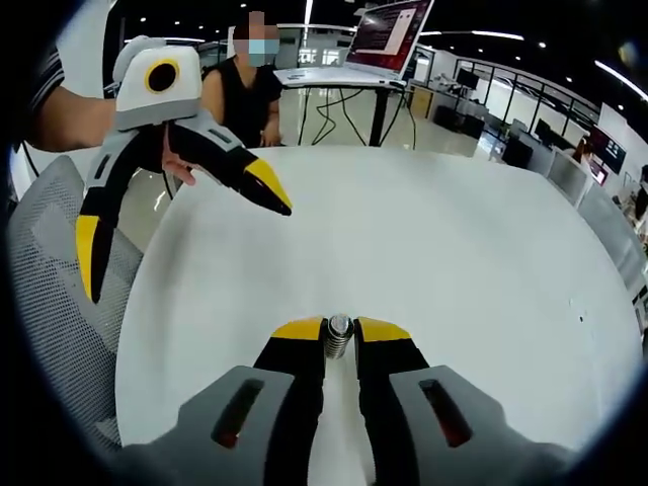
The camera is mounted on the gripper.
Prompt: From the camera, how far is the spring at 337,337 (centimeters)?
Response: 10.8 centimeters

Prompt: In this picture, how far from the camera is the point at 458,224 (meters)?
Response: 0.291 meters

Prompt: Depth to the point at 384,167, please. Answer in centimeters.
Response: 40.3 centimeters

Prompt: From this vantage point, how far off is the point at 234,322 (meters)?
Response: 0.152 meters

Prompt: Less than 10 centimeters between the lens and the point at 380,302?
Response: no

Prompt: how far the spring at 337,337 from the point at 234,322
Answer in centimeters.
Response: 9.5 centimeters

